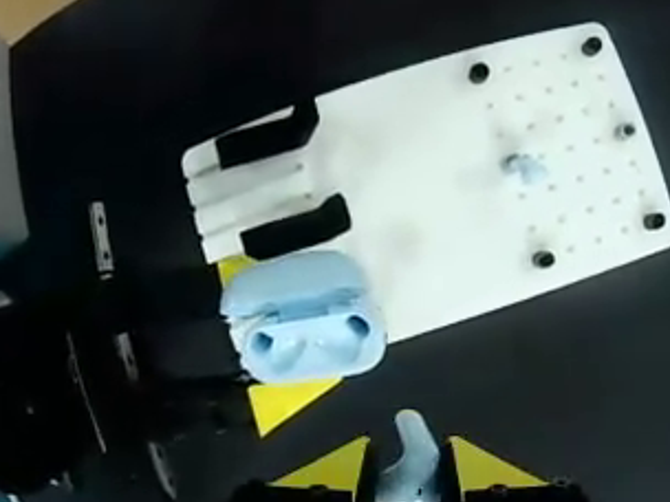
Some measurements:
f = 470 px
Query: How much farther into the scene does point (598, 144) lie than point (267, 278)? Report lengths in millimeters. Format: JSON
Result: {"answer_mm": 110}
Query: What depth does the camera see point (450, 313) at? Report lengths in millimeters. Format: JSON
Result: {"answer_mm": 270}
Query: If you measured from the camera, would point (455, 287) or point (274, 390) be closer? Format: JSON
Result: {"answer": "point (274, 390)"}
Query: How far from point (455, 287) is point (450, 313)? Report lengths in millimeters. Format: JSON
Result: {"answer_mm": 16}
